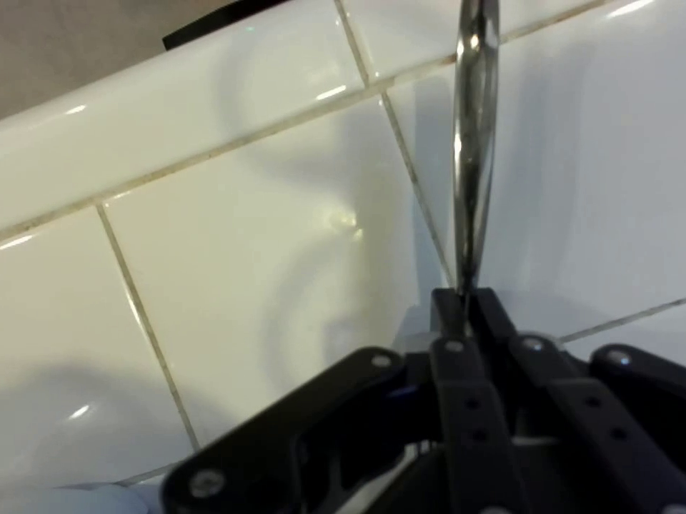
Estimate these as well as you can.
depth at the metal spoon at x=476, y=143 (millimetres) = 150
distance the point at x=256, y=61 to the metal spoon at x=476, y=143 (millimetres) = 86
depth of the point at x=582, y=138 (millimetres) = 175
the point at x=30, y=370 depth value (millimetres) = 212
